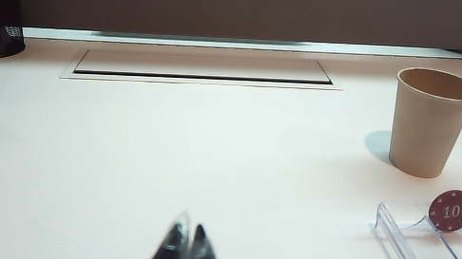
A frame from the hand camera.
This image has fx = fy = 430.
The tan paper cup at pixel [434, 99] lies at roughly 15 in from the camera.
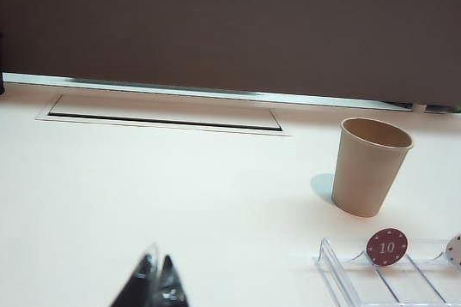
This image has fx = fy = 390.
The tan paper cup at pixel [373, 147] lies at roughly 15 in from the camera.
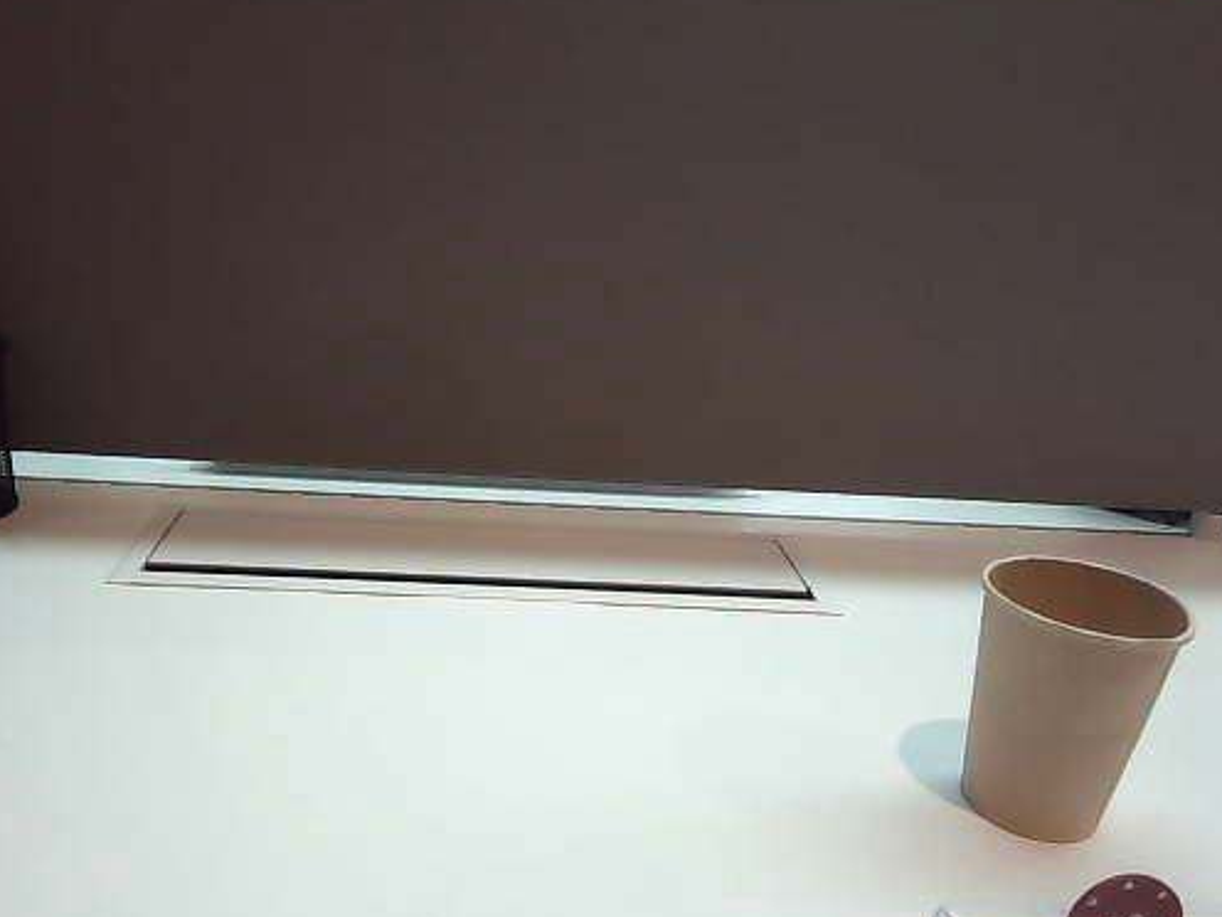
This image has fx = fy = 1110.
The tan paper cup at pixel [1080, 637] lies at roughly 15 in from the camera.
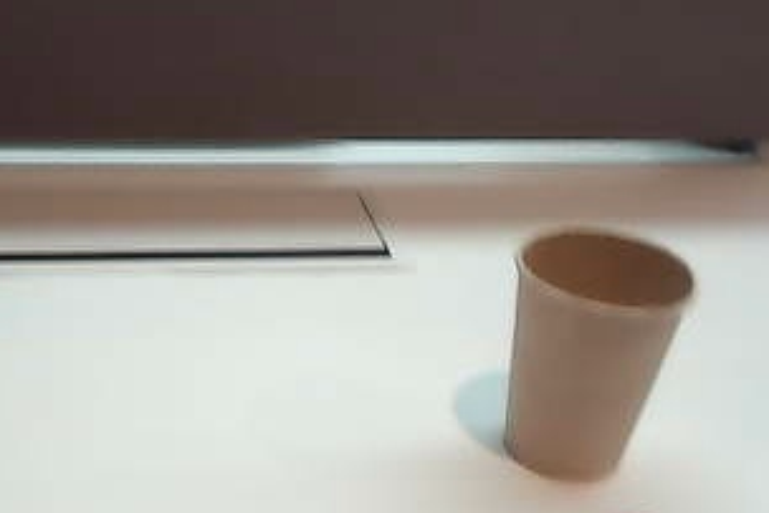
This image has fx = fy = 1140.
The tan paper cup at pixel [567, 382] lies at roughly 18 in from the camera.
